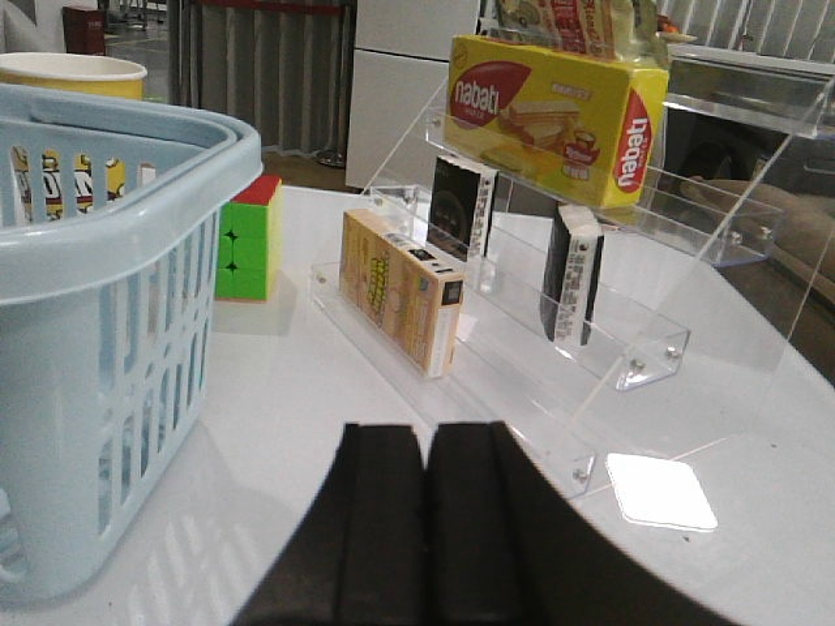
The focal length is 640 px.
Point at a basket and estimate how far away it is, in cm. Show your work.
Position in the image: (157, 155)
Opposite edges: (131, 101), (131, 522)
Span in pixels = 522 - 101 = 421 px
Actual span ≈ 23.1 cm
Depth = focal length · actual span / span in pixels = 640 · 23.1 / 421 = 35.1 cm
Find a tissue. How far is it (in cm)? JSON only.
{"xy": [570, 274], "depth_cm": 38.8}
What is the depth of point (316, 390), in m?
0.461
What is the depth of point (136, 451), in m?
0.307
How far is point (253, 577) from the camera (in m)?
0.313
